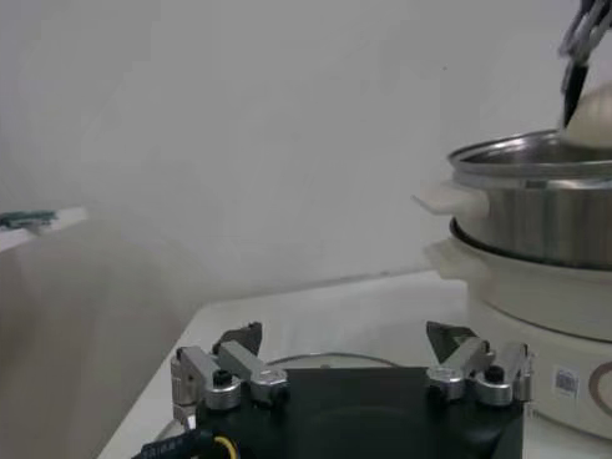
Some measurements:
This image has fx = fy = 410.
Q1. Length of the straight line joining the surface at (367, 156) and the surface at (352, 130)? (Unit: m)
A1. 0.048 m

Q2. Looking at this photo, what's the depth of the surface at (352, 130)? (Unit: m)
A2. 0.654 m

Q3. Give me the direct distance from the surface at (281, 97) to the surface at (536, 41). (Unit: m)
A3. 0.401 m

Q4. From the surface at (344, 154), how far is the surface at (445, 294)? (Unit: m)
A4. 0.270 m

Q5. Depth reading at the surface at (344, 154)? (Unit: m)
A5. 0.664 m

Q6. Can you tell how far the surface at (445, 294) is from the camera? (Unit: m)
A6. 0.593 m

